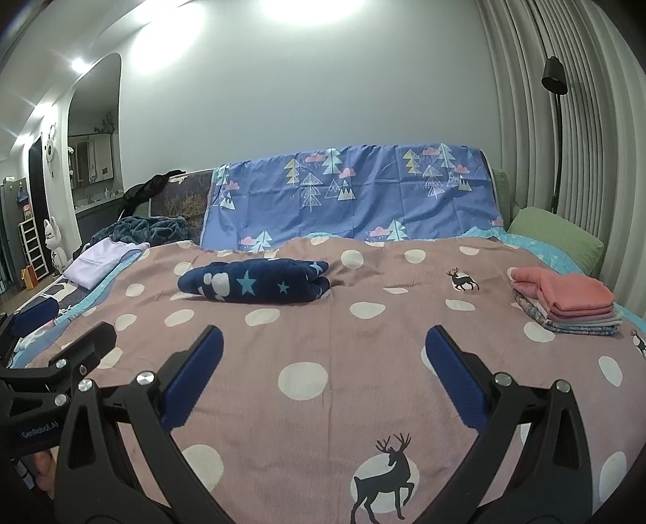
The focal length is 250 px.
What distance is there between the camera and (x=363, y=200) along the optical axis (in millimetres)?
1121

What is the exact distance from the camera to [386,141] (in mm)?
1238

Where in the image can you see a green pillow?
(556, 238)

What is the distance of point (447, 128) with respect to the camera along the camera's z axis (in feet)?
3.877

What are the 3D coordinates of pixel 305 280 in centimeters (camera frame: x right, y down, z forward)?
(-4.0, 5.5, 53.4)

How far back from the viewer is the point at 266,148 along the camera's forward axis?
1296 mm

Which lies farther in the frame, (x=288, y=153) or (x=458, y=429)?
(x=288, y=153)

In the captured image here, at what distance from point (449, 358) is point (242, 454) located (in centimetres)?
26.2

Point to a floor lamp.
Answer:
[555,76]

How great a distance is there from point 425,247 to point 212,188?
3.598 feet

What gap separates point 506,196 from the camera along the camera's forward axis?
42.63 inches

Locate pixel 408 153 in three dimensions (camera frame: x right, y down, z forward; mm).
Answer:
(428, -510, 1121)

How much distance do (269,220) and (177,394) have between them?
3.747 feet

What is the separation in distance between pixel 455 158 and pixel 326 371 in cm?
121.6

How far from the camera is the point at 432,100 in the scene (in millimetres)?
1138

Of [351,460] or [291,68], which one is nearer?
[351,460]

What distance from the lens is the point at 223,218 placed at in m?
1.158

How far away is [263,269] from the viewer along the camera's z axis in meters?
0.556

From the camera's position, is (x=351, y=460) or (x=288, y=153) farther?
(x=288, y=153)
